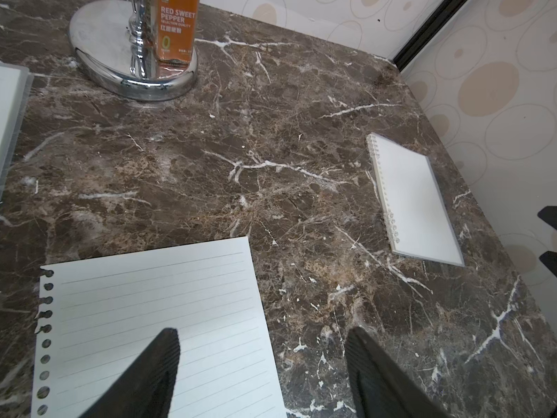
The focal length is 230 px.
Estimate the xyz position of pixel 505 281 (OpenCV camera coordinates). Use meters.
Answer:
(0.404, 0.121, 0.450)

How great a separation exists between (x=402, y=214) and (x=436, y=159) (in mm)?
221

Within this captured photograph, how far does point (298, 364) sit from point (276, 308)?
0.05m

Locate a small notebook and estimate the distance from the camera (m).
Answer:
[414,202], 0.422 m

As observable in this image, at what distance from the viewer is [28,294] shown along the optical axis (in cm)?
16.1

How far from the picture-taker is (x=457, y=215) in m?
0.47

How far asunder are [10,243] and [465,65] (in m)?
0.85

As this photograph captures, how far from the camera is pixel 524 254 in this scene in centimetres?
53.1

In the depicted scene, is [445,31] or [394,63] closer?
[445,31]

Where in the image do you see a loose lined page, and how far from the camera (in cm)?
[153,326], 18.8 cm

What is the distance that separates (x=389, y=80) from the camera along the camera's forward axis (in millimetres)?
592

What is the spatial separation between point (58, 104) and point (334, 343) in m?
0.37

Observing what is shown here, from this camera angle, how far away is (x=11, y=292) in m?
0.16

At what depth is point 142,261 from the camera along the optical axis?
0.20 metres

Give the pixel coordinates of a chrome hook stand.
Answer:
(131, 65)

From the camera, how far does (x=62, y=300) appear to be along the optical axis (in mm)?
168

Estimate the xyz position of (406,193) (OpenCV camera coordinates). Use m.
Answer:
(0.217, -0.025, 0.420)

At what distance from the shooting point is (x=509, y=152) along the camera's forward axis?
21.31 inches

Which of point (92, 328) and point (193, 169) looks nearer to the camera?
point (92, 328)

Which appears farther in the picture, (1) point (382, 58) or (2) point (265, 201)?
(1) point (382, 58)
